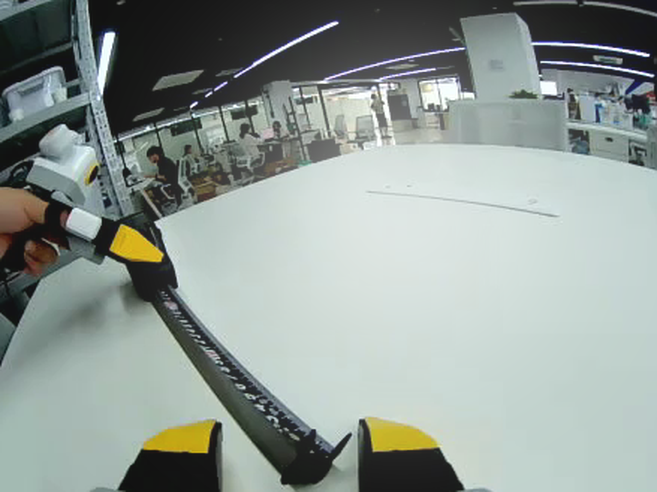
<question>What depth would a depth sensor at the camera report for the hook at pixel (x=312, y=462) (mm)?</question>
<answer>94</answer>
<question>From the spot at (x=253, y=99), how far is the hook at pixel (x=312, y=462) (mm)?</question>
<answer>6314</answer>
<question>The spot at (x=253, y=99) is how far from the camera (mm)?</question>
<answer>5520</answer>
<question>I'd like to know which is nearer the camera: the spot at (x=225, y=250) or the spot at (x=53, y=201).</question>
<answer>spot at (x=53, y=201)</answer>
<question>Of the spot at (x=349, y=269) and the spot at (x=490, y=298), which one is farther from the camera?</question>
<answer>spot at (x=349, y=269)</answer>
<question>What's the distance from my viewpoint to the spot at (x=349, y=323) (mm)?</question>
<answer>197</answer>
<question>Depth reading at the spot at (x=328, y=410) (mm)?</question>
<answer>135</answer>
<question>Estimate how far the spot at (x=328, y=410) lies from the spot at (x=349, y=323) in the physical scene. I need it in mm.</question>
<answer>69</answer>
